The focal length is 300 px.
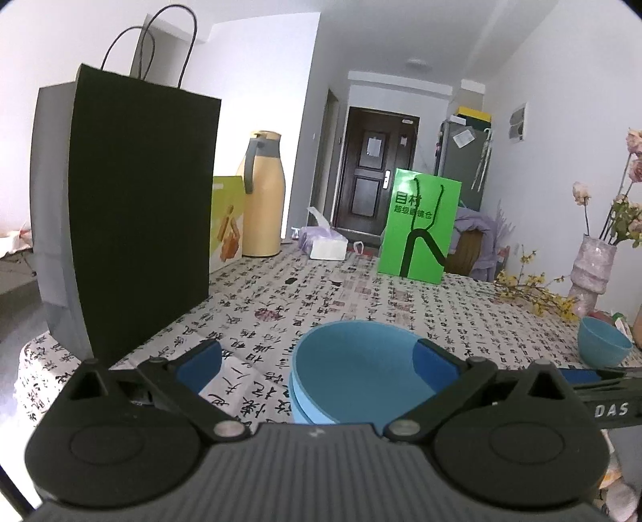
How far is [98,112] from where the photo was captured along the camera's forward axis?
21.8 cm

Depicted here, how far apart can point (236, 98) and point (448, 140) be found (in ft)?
8.17

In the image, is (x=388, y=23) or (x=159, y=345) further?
(x=388, y=23)

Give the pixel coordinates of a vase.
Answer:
(590, 273)

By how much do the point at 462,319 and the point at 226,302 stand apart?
1.586 ft

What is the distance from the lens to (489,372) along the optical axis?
3.20 inches

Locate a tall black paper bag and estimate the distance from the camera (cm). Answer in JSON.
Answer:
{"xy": [133, 209], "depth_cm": 30.6}

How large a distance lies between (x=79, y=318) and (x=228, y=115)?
134.29 inches

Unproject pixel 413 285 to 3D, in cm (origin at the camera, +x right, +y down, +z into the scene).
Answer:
(24.9, 4.7, 75.5)

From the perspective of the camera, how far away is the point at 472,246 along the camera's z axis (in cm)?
137.0

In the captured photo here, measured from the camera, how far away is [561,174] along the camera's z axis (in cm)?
137.0

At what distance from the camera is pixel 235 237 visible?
706 millimetres

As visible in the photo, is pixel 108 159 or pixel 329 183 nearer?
pixel 108 159

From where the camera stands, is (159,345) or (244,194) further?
(244,194)

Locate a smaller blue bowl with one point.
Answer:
(602,341)

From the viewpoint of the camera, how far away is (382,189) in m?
5.17

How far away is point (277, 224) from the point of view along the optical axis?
0.80 metres

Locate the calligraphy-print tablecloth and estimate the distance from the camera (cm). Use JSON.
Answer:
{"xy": [361, 297], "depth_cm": 63.5}

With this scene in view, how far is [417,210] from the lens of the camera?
755mm

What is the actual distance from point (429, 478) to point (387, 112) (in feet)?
18.36

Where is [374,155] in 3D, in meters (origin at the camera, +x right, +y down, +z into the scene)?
(0.999, -2.004, 5.046)
